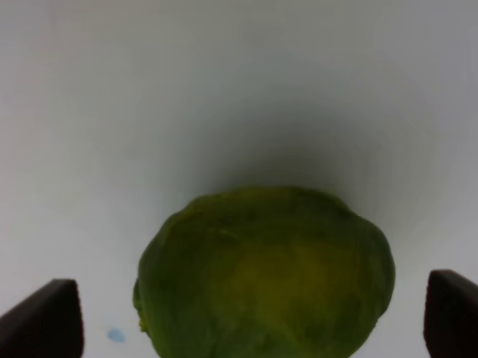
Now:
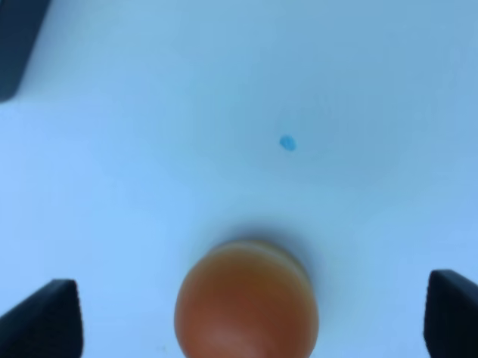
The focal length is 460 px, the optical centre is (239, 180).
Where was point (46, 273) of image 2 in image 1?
out of view
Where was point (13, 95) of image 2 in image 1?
out of view
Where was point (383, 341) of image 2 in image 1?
out of view
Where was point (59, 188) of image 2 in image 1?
out of view
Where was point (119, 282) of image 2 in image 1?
out of view
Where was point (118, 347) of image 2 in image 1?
out of view
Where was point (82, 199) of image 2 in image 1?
out of view
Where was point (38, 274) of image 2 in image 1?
out of view
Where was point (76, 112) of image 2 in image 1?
out of view
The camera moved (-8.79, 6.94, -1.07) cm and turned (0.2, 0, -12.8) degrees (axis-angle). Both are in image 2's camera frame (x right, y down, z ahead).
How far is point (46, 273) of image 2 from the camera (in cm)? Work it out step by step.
Match in image 1: out of view, so can't triangulate
Estimated depth ~ 24.6 cm
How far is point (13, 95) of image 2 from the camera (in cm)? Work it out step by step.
Match in image 1: out of view, so can't triangulate
Estimated depth ~ 22.2 cm
